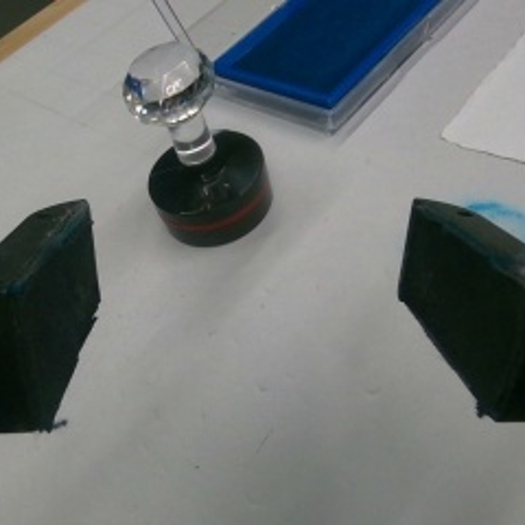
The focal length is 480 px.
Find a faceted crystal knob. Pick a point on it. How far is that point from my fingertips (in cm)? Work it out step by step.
Where the fingertips would meet: at (247, 242), depth ≈ 10.8 cm
Faceted crystal knob: at (169, 82), depth ≈ 16.5 cm
Forward = object depth − fingertip depth = 16.5 − 10.8 = 5.7 cm
Right of the fingertips ≈ -2.4 cm
Down from the fingertips ≈ -5.9 cm
Straight-line distance = √(forward² + right² + down²) = √(5.7² + (-2.4)² + (-5.9)²) = 8.5 cm
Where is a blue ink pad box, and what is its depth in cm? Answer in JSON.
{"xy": [313, 60], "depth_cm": 24.8}
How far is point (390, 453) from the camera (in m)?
0.14
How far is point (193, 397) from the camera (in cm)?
17.0
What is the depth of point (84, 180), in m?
0.26
